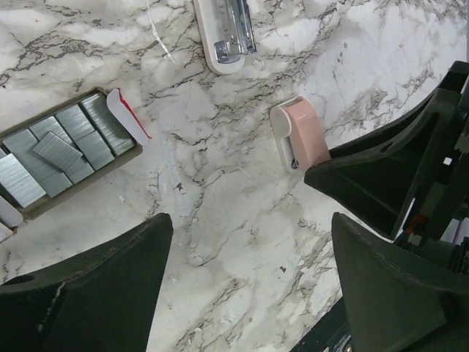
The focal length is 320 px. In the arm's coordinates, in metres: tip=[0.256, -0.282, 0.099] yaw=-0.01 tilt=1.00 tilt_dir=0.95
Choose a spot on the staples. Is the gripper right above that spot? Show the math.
Staples: pixel (55, 149)
Going straight down, the gripper lands at: (167, 197)
Gap right in the image ~ -0.064 m
Gap up in the image ~ 0.033 m
Image right, in the arm's axes = (cos(yaw), sin(yaw)) = (cos(-0.01), sin(-0.01)) = (1.000, -0.010)
Image up, in the arm's axes = (-sin(yaw), cos(yaw)) = (0.010, 1.000)
Move = gap right * image right + gap up * image up = -0.064 * (1.000, -0.010) + 0.033 * (0.010, 1.000) = (-0.064, 0.034) m
Goal = tip + move = (0.256, -0.282) + (-0.064, 0.034) = (0.192, -0.248) m
Distance to move = sqrt((-0.064)**2 + 0.034**2) = 0.072 m
Lined up (within 0.02 m)? 0.072 >= 0.02, so no
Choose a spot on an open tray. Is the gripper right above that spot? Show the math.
Open tray: pixel (80, 184)
Going straight down, the gripper lands at: (167, 197)
Gap right in the image ~ -0.052 m
Gap up in the image ~ 0.014 m
Image right, in the arm's axes = (cos(yaw), sin(yaw)) = (cos(-0.01), sin(-0.01)) = (1.000, -0.010)
Image up, in the arm's axes = (-sin(yaw), cos(yaw)) = (0.010, 1.000)
Move = gap right * image right + gap up * image up = -0.052 * (1.000, -0.010) + 0.014 * (0.010, 1.000) = (-0.052, 0.015) m
Goal = tip + move = (0.256, -0.282) + (-0.052, 0.015) = (0.204, -0.267) m
Distance to move = sqrt((-0.052)**2 + 0.015**2) = 0.054 m
Lined up (within 0.02 m)? 0.054 >= 0.02, so no
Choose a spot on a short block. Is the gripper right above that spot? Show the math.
Short block: pixel (96, 149)
Going straight down, the gripper lands at: (167, 197)
Gap right in the image ~ -0.045 m
Gap up in the image ~ 0.033 m
Image right, in the arm's axes = (cos(yaw), sin(yaw)) = (cos(-0.01), sin(-0.01)) = (1.000, -0.010)
Image up, in the arm's axes = (-sin(yaw), cos(yaw)) = (0.010, 1.000)
Move = gap right * image right + gap up * image up = -0.045 * (1.000, -0.010) + 0.033 * (0.010, 1.000) = (-0.045, 0.033) m
Goal = tip + move = (0.256, -0.282) + (-0.045, 0.033) = (0.211, -0.249) m
Distance to move = sqrt((-0.045)**2 + 0.033**2) = 0.056 m
Lined up (within 0.02 m)? 0.056 >= 0.02, so no
